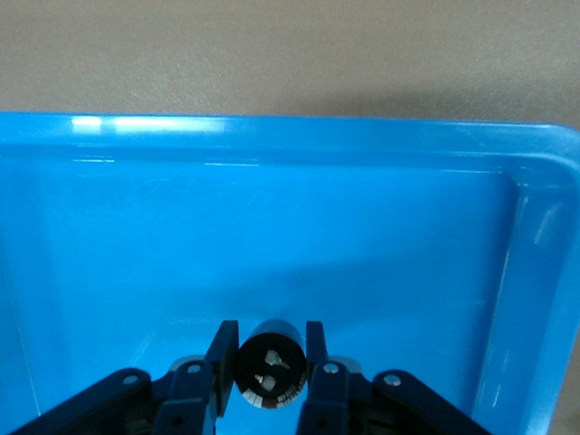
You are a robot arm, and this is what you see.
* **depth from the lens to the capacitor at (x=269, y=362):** 13.6 centimetres.
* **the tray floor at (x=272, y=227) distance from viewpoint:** 19.2 centimetres.
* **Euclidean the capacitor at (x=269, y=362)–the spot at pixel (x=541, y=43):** 19.0 centimetres.
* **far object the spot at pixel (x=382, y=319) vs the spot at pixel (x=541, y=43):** The spot at pixel (x=382, y=319).
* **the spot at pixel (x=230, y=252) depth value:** 19.6 centimetres.
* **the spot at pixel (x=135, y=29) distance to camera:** 16.9 centimetres.
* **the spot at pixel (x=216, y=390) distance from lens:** 12.1 centimetres.
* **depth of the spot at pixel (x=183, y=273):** 20.1 centimetres.
